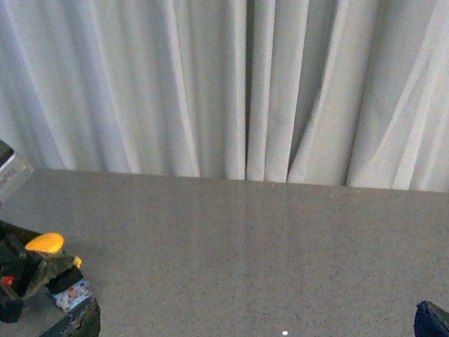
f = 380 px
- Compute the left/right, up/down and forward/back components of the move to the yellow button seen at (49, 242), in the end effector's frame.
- left 0.181 m; down 0.129 m; forward 0.234 m
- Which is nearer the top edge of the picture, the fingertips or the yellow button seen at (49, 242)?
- the yellow button seen at (49, 242)
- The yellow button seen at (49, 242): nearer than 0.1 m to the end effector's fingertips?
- nope
